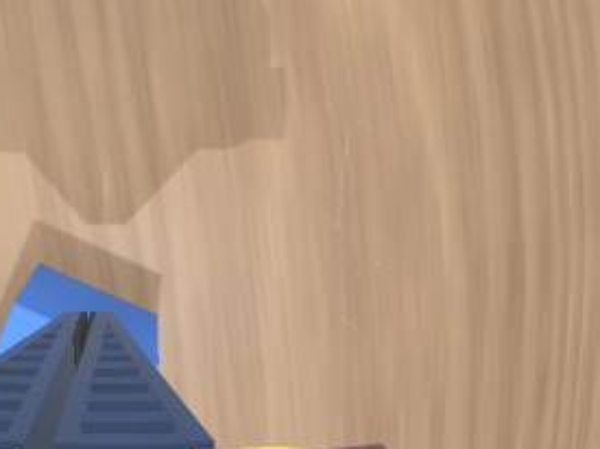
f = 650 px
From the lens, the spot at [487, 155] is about 23.7 centimeters away.
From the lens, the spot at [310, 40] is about 21.4 centimeters away.
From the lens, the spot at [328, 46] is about 21.6 centimeters away.
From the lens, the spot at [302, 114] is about 21.8 centimeters away.
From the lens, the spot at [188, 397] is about 23.0 centimeters away.
